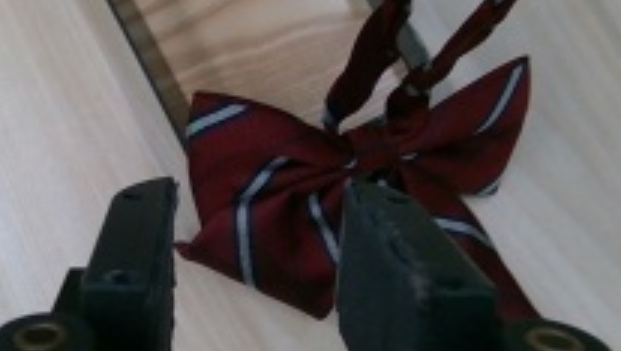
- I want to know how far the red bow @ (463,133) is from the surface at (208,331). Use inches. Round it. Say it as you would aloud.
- five inches
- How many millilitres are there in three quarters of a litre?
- There are 750 millilitres in three quarters of a litre.
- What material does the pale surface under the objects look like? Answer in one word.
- Wood
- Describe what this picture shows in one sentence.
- A dark red bow with pale blue and navy stripes lies on a light wood-look surface, with two dark gripper jaws in front of it.
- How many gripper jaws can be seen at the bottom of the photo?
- There are two gripper jaws.
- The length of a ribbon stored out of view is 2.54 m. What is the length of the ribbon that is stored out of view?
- The ribbon is 2.54 m long.
